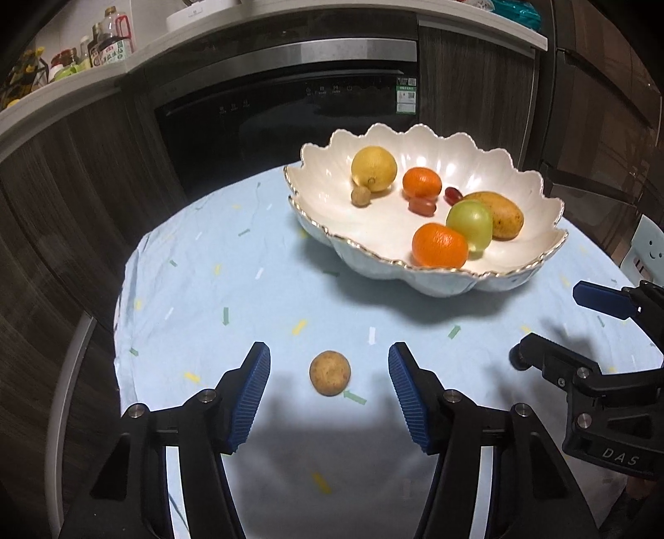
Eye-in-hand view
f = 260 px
Tell me which of the small brown round fruit at <328, 369> and the white scalloped bowl at <372, 238> is more distant from the lens.
Answer:
Farther: the white scalloped bowl
how wide would u say the small brown round fruit at <328, 369> is
Answer:
Just about 2.5 cm.
